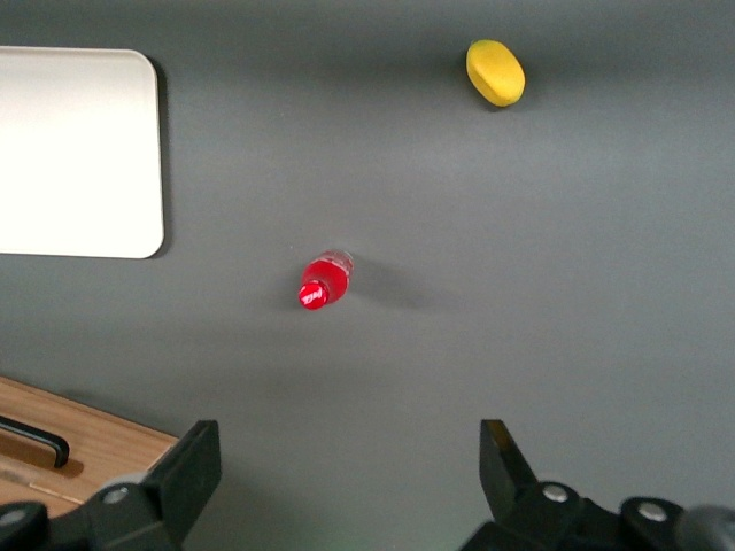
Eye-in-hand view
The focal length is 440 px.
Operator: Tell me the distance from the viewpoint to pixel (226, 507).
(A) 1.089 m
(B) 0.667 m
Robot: B
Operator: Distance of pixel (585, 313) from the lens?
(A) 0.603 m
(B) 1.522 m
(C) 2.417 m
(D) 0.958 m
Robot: A
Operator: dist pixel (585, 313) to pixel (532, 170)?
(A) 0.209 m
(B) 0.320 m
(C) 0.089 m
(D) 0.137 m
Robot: A
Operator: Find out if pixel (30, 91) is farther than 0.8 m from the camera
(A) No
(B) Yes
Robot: A
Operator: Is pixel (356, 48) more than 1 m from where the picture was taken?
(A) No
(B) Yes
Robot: A
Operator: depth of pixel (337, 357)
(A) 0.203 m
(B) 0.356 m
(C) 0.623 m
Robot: C
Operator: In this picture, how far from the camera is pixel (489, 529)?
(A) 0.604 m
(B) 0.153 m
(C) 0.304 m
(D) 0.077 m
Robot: D
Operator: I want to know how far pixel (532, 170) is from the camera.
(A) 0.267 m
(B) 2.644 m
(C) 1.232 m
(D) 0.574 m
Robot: D
